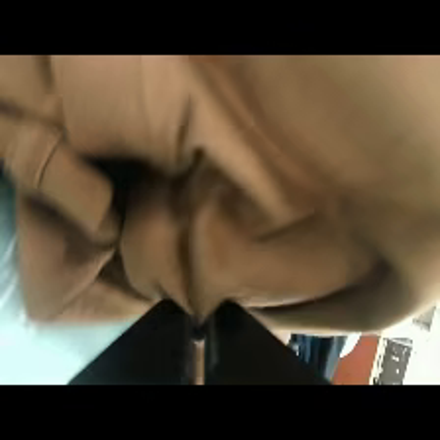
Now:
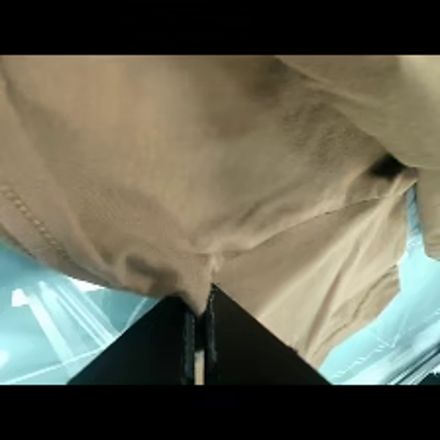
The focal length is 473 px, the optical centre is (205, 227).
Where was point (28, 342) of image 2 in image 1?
out of view
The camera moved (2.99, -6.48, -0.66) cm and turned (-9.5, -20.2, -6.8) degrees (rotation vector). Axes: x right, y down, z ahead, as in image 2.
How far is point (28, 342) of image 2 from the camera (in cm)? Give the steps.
Match in image 1: out of view, so can't triangulate
Depth by eye: about 15.5 cm
